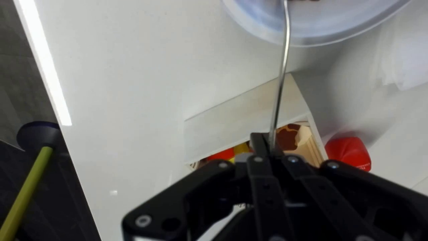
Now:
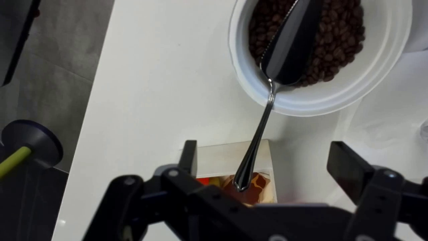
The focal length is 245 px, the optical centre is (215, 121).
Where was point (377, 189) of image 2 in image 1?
on the gripper
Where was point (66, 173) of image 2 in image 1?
hidden
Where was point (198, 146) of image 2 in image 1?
[207, 109]
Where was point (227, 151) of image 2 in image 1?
[245, 104]
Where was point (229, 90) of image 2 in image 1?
[221, 24]
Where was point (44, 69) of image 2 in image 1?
[19, 66]
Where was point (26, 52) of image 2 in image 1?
out of view
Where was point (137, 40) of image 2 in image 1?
out of view
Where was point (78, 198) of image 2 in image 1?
[103, 198]
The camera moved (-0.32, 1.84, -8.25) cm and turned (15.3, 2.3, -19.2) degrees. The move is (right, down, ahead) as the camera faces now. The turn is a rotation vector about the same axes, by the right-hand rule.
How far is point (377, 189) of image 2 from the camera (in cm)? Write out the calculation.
In image 1: it moves with the camera, so can't triangulate
Estimated depth ≈ 9.6 cm
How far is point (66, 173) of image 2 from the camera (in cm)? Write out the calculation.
In image 1: hidden, so can't triangulate
Estimated depth ≈ 166.3 cm
